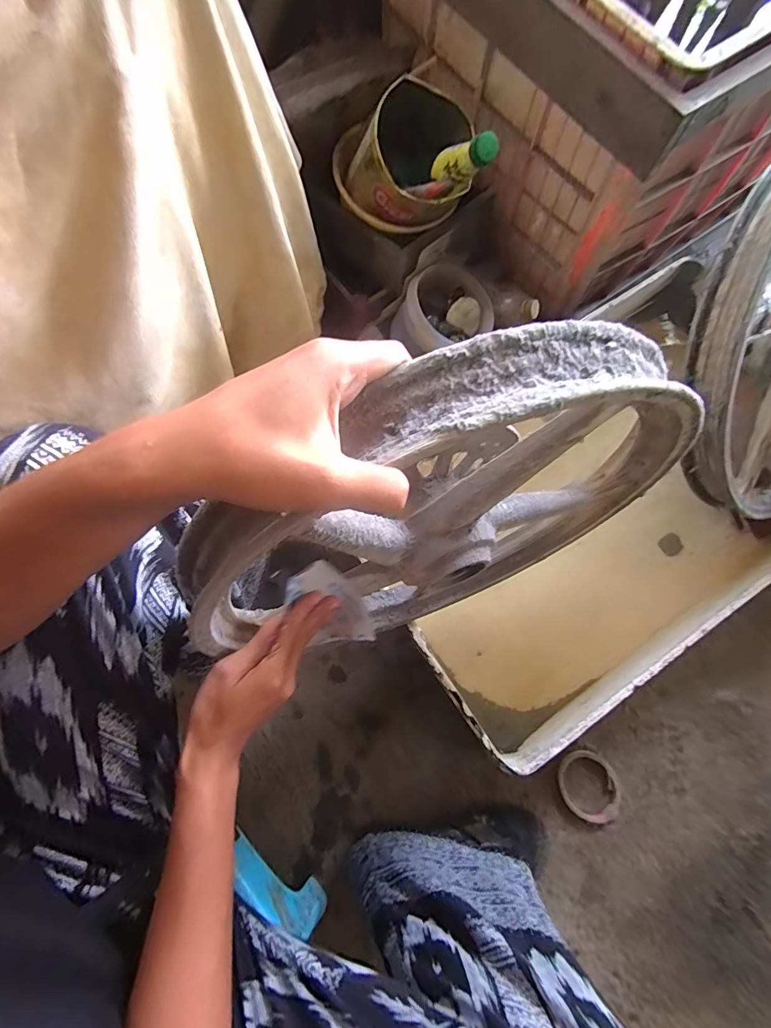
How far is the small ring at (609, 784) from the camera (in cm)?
65.2
